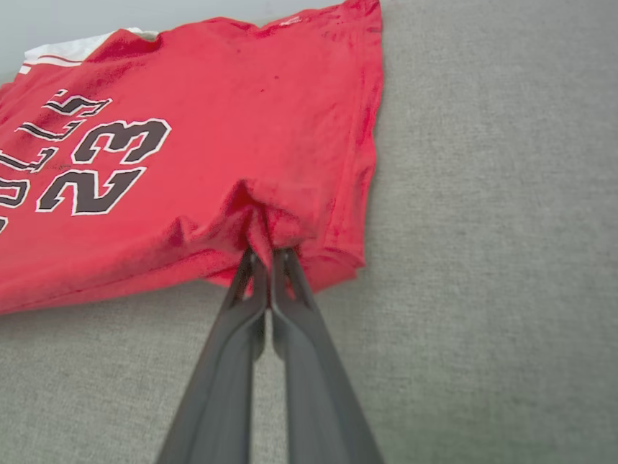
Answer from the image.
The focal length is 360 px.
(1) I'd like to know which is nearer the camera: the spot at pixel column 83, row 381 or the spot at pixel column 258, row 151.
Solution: The spot at pixel column 83, row 381.
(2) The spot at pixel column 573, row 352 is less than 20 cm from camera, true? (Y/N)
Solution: Y.
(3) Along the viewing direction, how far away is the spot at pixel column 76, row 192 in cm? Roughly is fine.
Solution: 22 cm.
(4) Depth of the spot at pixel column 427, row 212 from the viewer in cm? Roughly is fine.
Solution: 18 cm.
